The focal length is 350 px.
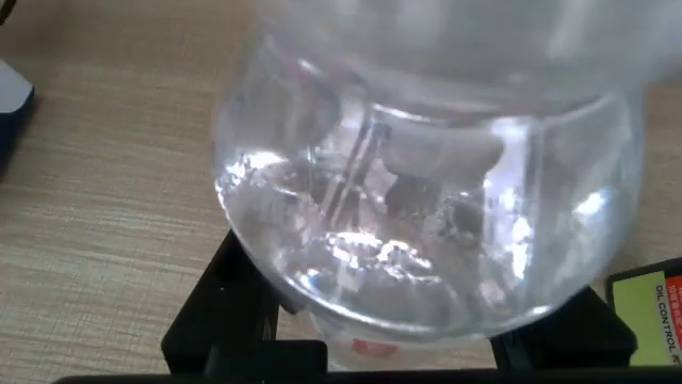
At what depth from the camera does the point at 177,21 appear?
0.873 feet

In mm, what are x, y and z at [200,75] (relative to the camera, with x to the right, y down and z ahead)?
(-99, -83, 247)

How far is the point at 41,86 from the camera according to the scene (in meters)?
0.230

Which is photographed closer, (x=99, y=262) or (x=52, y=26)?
(x=99, y=262)

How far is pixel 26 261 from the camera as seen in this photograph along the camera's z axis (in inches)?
7.25

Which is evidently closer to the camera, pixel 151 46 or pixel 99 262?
pixel 99 262

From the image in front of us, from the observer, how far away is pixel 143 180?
210 millimetres

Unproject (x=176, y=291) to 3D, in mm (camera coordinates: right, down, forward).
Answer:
(-88, 55, 186)

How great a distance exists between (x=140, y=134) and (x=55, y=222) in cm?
6.9

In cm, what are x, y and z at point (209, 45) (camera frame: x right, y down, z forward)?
(-9.8, -10.9, 25.9)

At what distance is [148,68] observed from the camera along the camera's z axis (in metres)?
0.246

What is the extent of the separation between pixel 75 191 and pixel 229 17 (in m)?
0.169

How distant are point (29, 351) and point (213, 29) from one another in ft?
0.763

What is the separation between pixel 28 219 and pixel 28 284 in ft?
0.124

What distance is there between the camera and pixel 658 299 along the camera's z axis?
0.565 ft

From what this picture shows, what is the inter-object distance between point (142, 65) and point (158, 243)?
0.444 feet

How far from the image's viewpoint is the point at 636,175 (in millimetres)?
239

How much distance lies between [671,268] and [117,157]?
0.314 metres

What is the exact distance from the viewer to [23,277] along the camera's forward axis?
0.594ft

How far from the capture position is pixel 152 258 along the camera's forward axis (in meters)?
0.192
